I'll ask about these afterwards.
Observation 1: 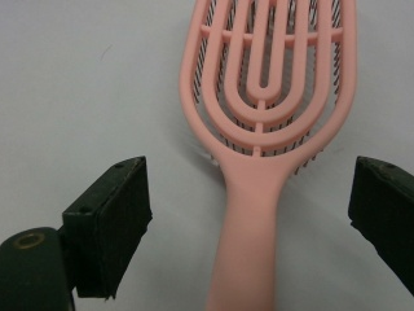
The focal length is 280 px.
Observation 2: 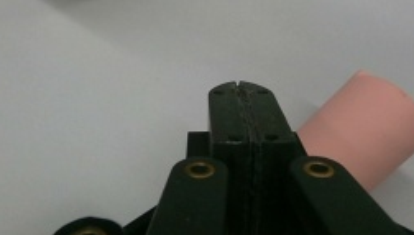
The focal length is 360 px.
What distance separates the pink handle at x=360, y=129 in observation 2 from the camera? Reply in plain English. Depth: 10.4 centimeters.
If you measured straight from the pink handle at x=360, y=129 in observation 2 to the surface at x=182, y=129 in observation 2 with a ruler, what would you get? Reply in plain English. Looks like 6.4 centimeters.
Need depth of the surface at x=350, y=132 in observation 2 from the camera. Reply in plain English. 10.5 centimeters.
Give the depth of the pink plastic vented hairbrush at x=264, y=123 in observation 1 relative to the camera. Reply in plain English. It's about 11.5 centimeters away.
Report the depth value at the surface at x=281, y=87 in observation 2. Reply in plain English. 14.8 centimeters.
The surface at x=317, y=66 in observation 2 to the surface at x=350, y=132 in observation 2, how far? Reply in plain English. I get 5.5 centimeters.
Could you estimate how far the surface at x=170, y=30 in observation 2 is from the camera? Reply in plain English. Estimated at 16.3 centimeters.
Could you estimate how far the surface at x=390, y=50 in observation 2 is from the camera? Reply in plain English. Roughly 15.7 centimeters.
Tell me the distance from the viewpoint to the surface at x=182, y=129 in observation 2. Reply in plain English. The camera is 13.9 centimeters from the surface at x=182, y=129 in observation 2.
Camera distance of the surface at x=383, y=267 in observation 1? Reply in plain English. That's 11.8 centimeters.
